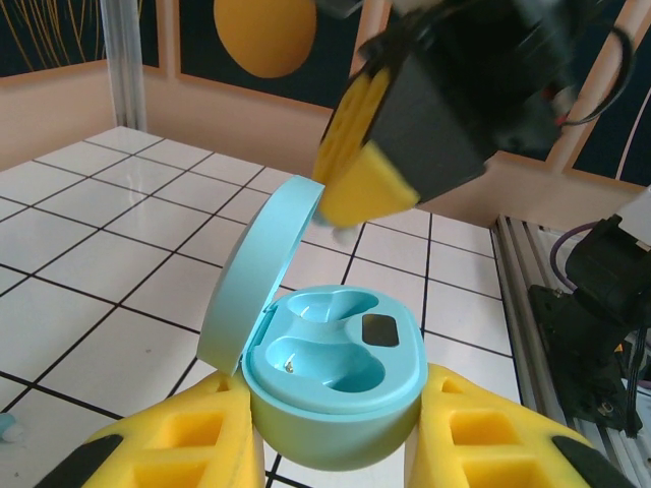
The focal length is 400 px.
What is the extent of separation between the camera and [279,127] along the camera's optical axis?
2.431 ft

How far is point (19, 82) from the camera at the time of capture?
0.567 metres

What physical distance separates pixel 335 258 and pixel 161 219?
23.5 cm

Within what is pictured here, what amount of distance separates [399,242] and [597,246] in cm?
25.3

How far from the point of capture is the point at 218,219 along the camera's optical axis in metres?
0.552

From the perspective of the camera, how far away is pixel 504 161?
67.5 centimetres

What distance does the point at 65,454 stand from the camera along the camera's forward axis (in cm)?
27.5

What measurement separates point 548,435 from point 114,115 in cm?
87.6

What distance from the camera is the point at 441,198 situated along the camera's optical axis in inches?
28.84

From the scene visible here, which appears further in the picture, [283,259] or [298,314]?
[298,314]

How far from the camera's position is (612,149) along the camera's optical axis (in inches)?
24.64

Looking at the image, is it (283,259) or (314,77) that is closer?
(283,259)

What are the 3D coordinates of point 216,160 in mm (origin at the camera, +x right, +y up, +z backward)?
(-188, 151, -705)

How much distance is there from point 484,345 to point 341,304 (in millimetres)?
378

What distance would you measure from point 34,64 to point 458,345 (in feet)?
2.273

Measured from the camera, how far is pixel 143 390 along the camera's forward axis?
0.324m

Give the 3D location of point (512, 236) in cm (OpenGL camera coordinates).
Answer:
(31.8, 1.7, -67.5)

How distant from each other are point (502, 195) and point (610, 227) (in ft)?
1.107

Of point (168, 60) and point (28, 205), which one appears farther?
point (168, 60)

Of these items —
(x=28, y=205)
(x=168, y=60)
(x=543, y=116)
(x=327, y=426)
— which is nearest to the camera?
(x=327, y=426)

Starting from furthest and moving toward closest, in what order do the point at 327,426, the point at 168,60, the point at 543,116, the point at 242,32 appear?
the point at 168,60 → the point at 242,32 → the point at 543,116 → the point at 327,426

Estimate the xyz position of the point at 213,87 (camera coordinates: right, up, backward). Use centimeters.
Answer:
(-20.3, 29.1, -73.5)

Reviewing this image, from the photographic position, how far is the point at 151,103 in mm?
778
